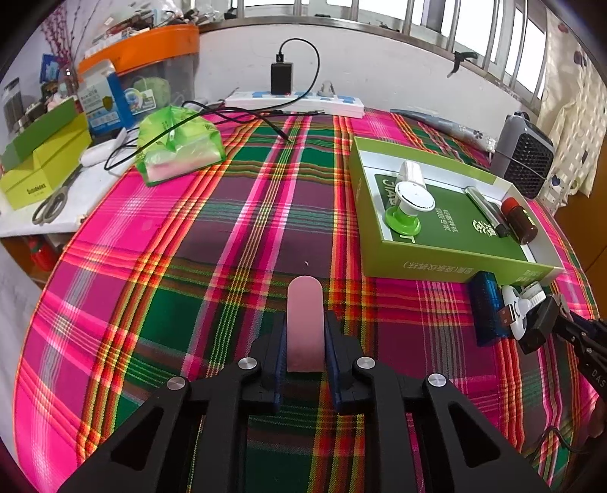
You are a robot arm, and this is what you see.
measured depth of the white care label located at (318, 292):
not visible
3D dist the point at (283, 170) to the point at (287, 454):
9.1 inches
farthest of the plaid table located at (190, 266) and the point at (230, 370):
the plaid table located at (190, 266)
